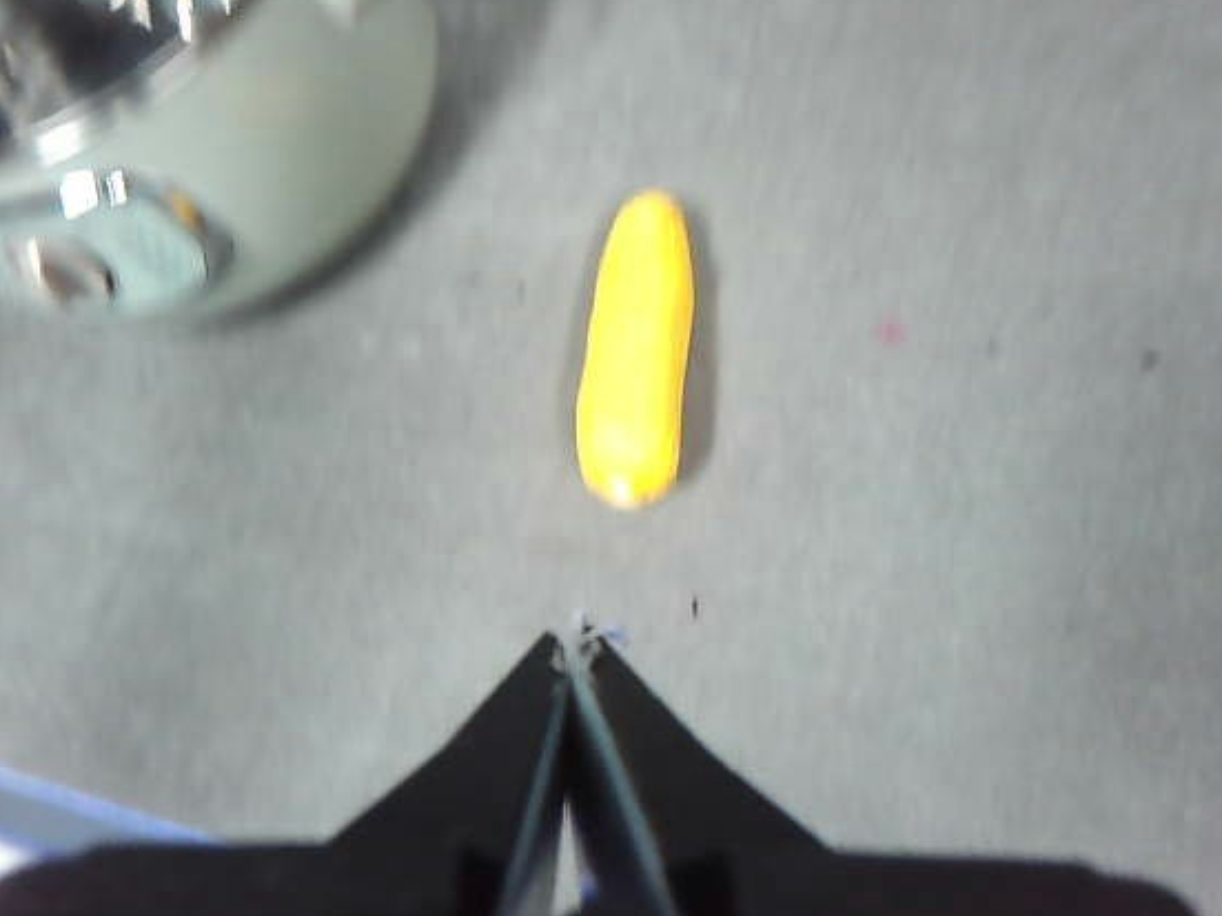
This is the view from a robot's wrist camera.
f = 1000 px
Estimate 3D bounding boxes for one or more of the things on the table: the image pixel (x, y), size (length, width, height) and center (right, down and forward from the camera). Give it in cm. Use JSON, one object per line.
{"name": "yellow squash", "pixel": [633, 380], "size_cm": [13.1, 3.8, 3.5], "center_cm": [1.3, -4.3, 39.7]}

